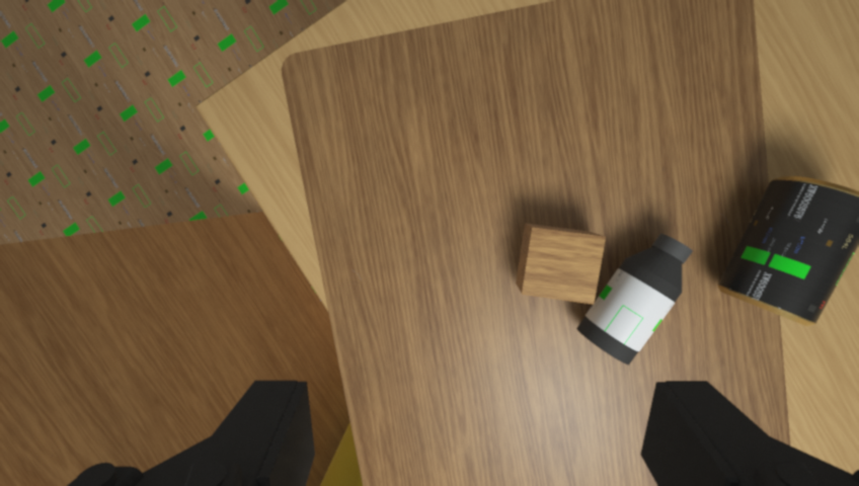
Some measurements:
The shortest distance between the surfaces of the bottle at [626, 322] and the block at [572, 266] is 0.8 cm.
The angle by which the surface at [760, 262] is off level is 59 degrees.
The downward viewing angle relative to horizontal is 82 degrees.
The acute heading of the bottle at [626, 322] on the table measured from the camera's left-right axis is 58 degrees.
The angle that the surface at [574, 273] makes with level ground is 0 degrees.
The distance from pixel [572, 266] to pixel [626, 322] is 6.5 cm.
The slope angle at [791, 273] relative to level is 25 degrees.
